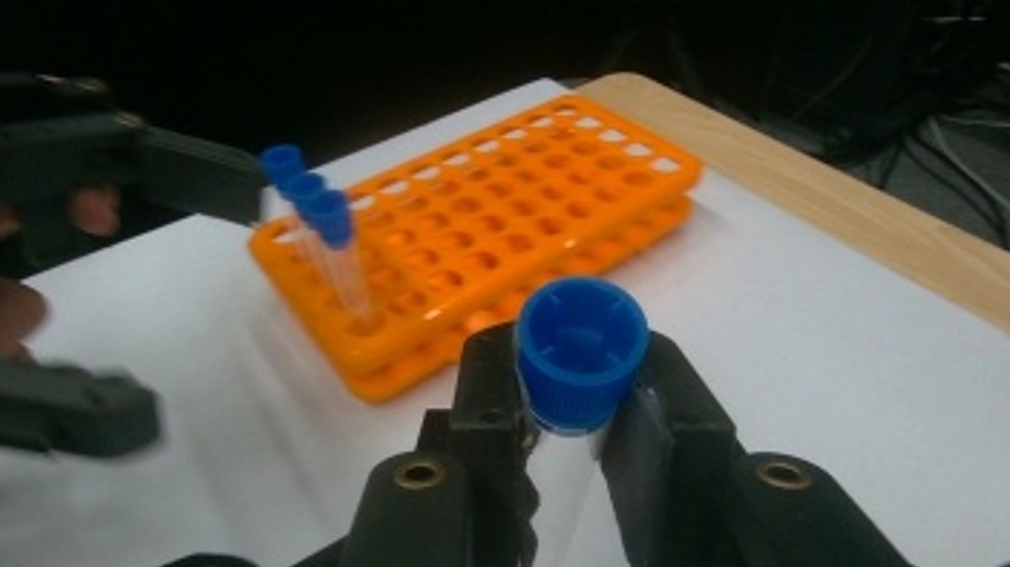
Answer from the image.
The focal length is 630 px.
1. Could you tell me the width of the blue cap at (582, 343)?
I'd put it at 1.6 centimetres.
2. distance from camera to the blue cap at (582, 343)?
About 8.8 centimetres.
